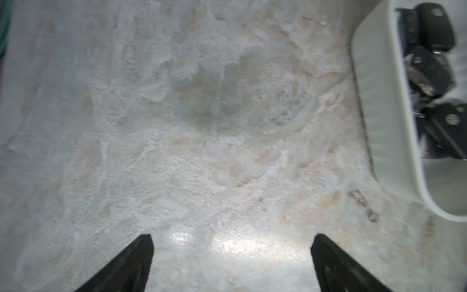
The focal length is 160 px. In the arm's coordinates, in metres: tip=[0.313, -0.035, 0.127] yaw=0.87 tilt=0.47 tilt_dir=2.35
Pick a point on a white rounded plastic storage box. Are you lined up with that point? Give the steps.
White rounded plastic storage box: at (404, 180)
Going straight down, the gripper lands at: (226, 189)
Error right in the image ≈ 0.188 m
Error up in the image ≈ 0.017 m
Image right, in the arm's axes = (cos(yaw), sin(yaw)) = (cos(0.87), sin(0.87)) = (0.645, 0.764)
Image up, in the arm's axes = (-sin(yaw), cos(yaw)) = (-0.764, 0.645)
Move = error right * image right + error up * image up = 0.188 * (0.645, 0.764) + 0.017 * (-0.764, 0.645) = (0.108, 0.155) m
Goal = tip + move = (0.313, -0.035) + (0.108, 0.155) = (0.421, 0.120) m
Distance to move = sqrt(0.108^2 + 0.155^2) = 0.189 m
Lined up (within 0.02 m)? 0.189 >= 0.02, so no
